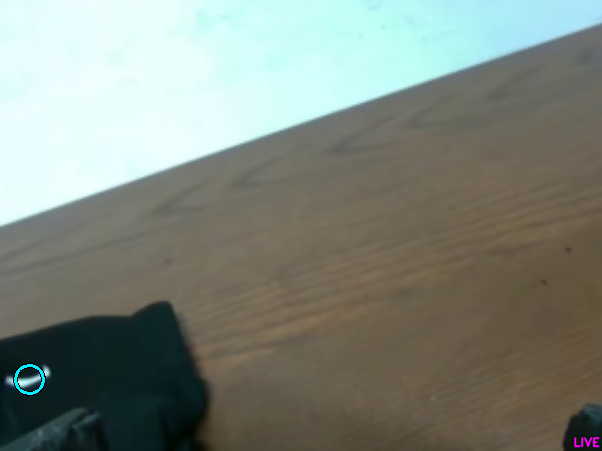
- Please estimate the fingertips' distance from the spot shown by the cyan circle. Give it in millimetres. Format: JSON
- {"answer_mm": 289}
